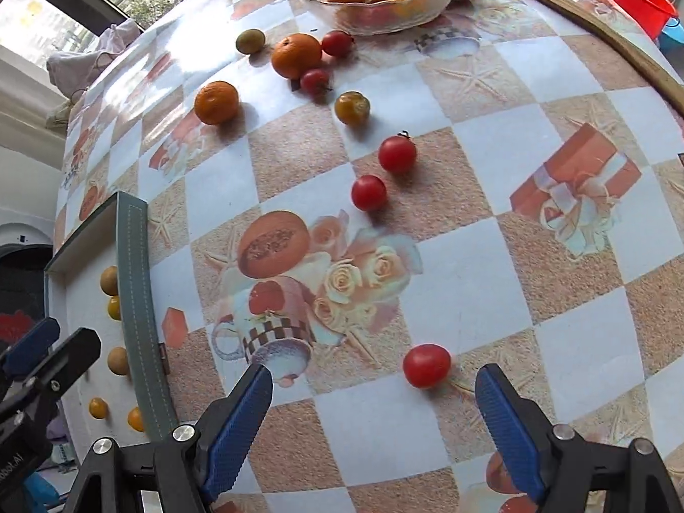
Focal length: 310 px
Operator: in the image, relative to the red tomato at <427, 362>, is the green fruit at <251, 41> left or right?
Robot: left
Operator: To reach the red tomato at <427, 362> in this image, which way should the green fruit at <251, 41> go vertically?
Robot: down
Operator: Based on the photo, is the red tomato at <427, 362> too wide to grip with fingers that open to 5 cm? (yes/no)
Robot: no
